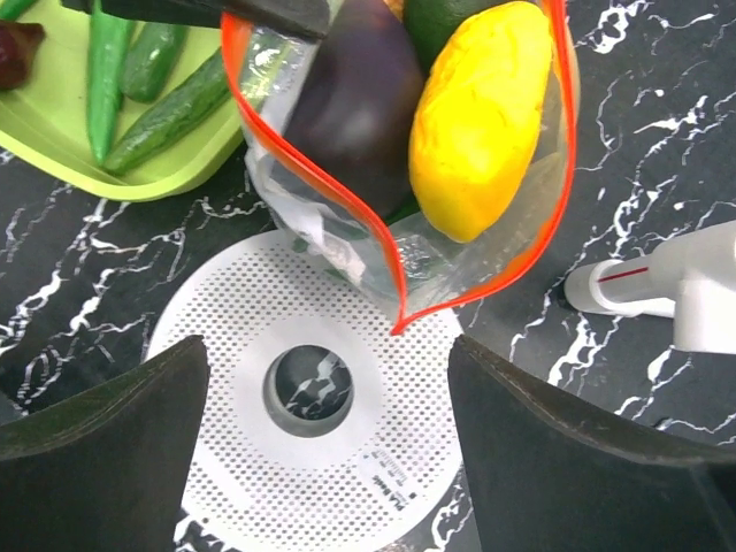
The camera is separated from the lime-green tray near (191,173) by 0.291m.
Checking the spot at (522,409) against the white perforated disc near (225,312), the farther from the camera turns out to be the white perforated disc near (225,312).
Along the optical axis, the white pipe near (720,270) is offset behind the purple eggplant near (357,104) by 0.032m.
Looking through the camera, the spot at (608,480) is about 0.063m away.
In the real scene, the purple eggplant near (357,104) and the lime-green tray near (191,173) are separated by 0.147m, point to point.
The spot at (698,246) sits 0.231m from the camera.
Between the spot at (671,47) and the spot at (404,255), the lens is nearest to the spot at (404,255).
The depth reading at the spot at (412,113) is 0.194m.
